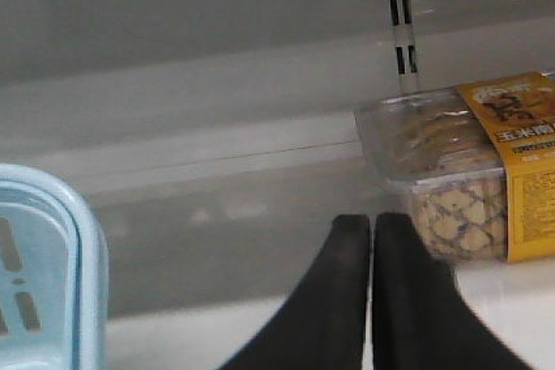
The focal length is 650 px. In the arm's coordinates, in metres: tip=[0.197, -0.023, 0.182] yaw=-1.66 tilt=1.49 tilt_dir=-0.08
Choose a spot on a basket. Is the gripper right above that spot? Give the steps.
Basket: pixel (29, 238)
Spot straight below the gripper: below the picture
Offset right in the picture ~ -0.178 m
Offset up in the picture ~ 0.160 m
Picture right, in the arm's axes = (cos(yaw), sin(yaw)) = (cos(-1.66), sin(-1.66)) = (-0.089, -0.996)
Picture up, in the arm's axes = (-sin(yaw), cos(yaw)) = (0.996, -0.089)
Move = offset right * picture right + offset up * picture up = -0.178 * (-0.089, -0.996) + 0.160 * (0.996, -0.089) = (0.175, 0.163) m
New position = tip + move = (0.197, -0.023) + (0.175, 0.163) = (0.372, 0.140) m
Distance to move = sqrt(0.175**2 + 0.163**2) = 0.239 m
Lined up (within 0.02 m)? 0.239 >= 0.02, so no
